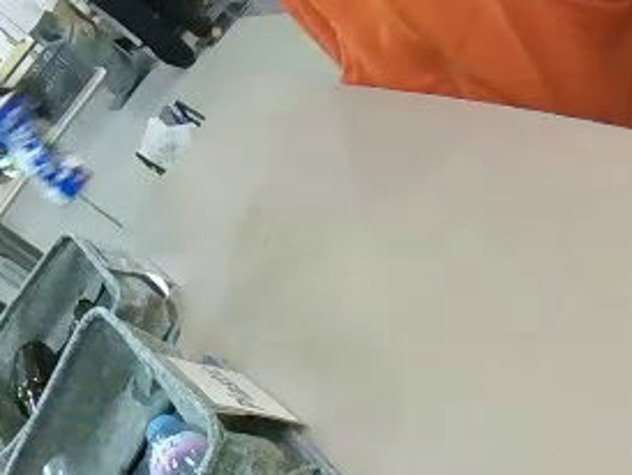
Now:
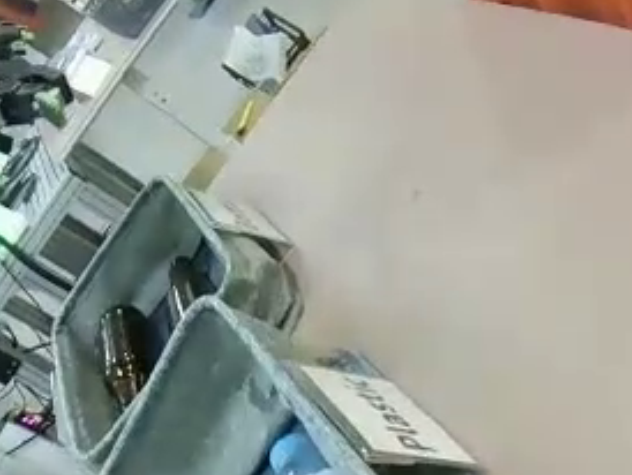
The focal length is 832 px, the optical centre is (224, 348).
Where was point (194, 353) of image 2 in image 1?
[88, 357]
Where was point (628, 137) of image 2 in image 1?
[424, 176]
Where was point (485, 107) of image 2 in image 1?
[325, 164]
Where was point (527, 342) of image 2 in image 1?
[340, 332]
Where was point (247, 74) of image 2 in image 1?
[160, 162]
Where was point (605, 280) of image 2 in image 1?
[397, 280]
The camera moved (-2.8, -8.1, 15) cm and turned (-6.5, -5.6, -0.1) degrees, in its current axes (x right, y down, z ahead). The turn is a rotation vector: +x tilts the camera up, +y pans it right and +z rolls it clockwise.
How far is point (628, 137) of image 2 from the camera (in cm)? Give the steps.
Same point in image 1: (424, 176)
Lens distortion: too large to triangulate
Estimated depth ≈ 47.3 cm
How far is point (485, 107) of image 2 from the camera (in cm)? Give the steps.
Same point in image 1: (325, 164)
Lens distortion: too large to triangulate
Estimated depth ≈ 61.1 cm
